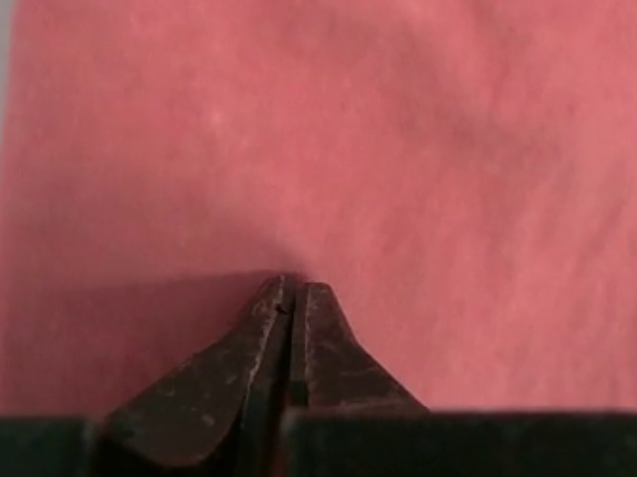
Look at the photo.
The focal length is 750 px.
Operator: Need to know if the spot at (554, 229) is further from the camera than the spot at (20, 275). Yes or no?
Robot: Yes.
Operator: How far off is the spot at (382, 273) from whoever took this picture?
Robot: About 6.3 in.
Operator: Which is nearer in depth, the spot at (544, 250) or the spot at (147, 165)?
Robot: The spot at (147, 165).
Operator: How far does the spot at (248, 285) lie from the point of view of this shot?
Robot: About 5.8 in.
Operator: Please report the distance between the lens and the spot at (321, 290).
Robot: About 5.4 in.
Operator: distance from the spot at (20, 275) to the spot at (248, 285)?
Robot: About 1.7 in.
